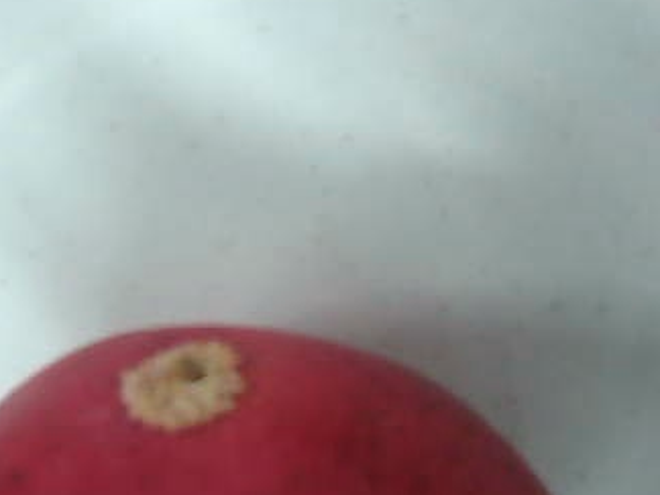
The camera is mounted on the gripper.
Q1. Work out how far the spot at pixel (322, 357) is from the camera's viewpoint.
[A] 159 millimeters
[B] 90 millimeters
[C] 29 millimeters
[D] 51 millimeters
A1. [B]

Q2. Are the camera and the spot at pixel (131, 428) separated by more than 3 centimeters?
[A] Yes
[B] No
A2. [A]

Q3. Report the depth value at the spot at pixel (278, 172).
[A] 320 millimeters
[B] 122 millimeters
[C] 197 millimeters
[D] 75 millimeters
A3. [B]

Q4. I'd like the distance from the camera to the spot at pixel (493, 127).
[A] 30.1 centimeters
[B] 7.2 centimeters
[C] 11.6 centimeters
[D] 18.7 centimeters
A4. [C]

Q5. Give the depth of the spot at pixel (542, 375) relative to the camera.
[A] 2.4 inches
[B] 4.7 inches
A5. [B]

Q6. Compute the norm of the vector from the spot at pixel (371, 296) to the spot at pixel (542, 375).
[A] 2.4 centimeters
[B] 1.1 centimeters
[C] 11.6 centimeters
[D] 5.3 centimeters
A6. [A]

